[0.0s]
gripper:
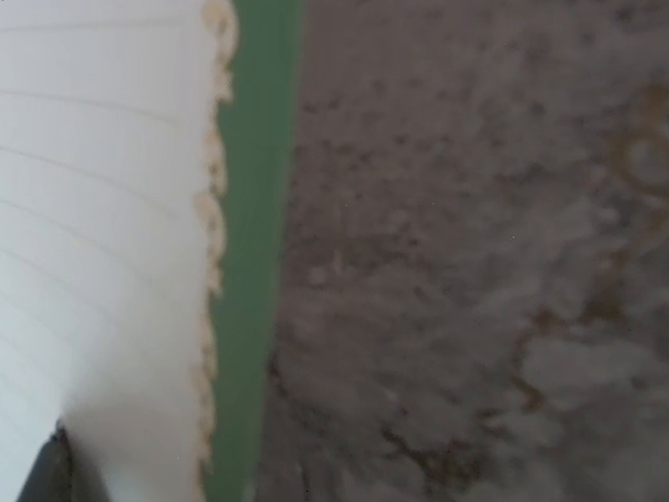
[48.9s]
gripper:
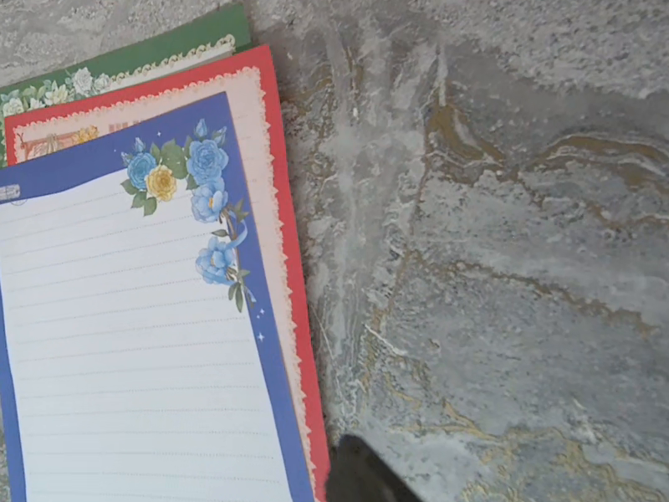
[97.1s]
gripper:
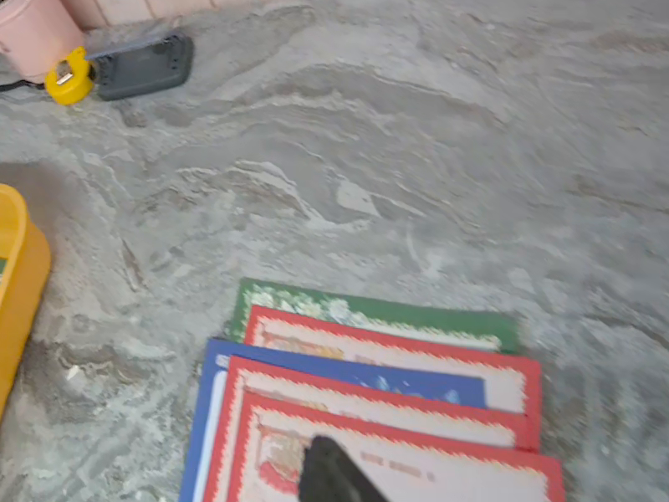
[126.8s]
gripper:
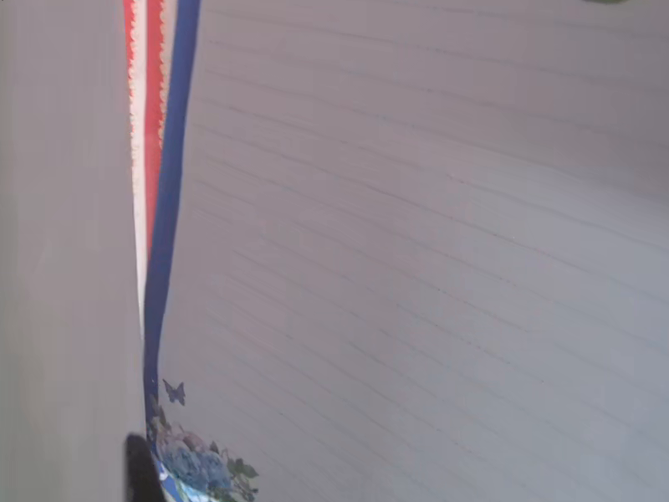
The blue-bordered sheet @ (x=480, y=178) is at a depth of 6 inches.
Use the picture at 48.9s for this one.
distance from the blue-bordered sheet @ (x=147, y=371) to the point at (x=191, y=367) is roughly 1 inch
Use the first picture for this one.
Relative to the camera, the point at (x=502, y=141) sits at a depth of 3 inches.
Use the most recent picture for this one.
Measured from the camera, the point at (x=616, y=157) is 6 inches away.
